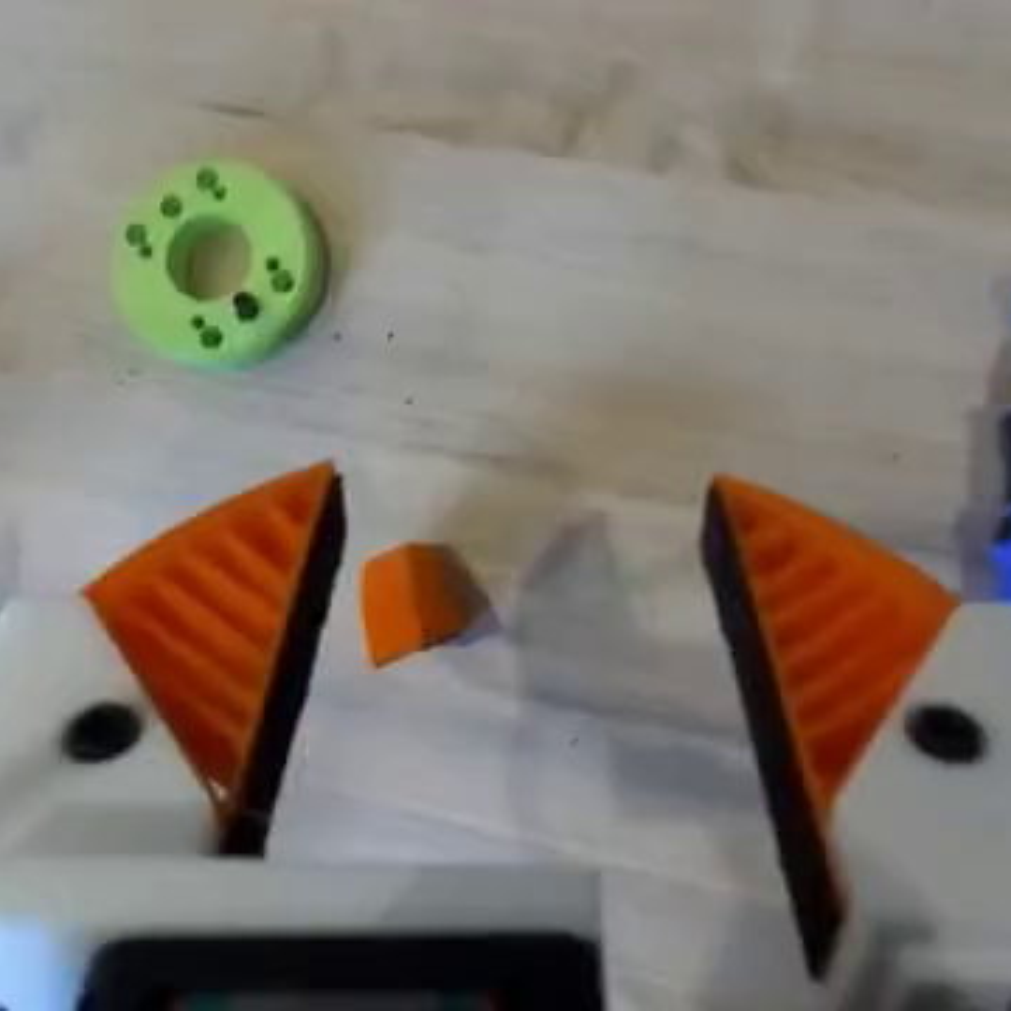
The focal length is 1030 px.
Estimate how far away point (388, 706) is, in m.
0.430
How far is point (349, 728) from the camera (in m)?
0.431
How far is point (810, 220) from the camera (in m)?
0.425
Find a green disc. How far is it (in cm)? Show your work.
Location: (217, 332)
Edges: (143, 340), (290, 193)
Size in the image = √((290 − 143)² + (340 − 193)²) = 208 px
True size ≈ 8.8 cm
Distance from the camera = focal length × true size / size in the image = 1030 × 8.8 / 208 = 43.6 cm
